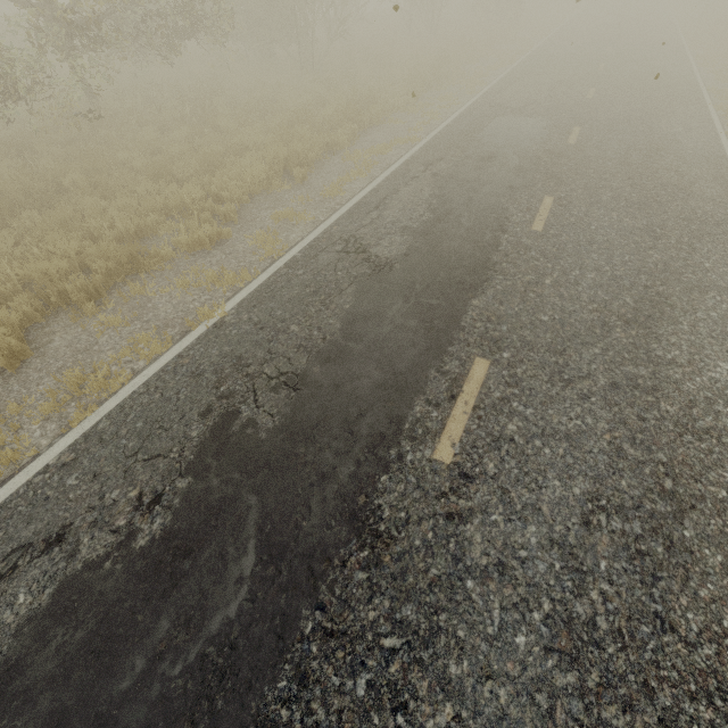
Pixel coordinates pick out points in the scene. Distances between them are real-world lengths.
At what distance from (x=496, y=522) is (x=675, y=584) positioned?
4.50 feet

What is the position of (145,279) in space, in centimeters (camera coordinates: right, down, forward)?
(-361, -140, 601)

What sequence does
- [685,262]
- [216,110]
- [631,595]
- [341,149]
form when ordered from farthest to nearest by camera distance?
1. [216,110]
2. [341,149]
3. [685,262]
4. [631,595]

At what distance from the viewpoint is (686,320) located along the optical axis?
4906 mm

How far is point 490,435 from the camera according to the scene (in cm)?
372

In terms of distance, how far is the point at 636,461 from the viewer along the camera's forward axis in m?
3.53

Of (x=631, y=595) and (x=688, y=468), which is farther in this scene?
(x=688, y=468)

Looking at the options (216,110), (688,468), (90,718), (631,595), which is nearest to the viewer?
(90,718)

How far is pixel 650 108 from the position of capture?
11.5 m

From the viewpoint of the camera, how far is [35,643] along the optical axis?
2.67 metres

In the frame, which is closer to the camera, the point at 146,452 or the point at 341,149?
the point at 146,452

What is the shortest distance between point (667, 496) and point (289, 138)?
34.6 feet

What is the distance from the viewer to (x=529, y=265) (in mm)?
5730

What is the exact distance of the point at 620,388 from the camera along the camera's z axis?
4.11 metres

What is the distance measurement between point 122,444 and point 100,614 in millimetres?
1585

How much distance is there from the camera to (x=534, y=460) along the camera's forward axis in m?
3.54

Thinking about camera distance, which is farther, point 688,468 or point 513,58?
point 513,58

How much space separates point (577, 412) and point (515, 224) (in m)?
4.11

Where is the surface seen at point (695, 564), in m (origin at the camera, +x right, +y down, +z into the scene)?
(2.68, 1.63, 2.95)

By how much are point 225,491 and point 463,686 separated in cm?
238

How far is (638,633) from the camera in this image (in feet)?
8.67

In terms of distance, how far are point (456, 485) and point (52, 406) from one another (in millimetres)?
4682

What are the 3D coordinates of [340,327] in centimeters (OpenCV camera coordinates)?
(-31, -50, 489)
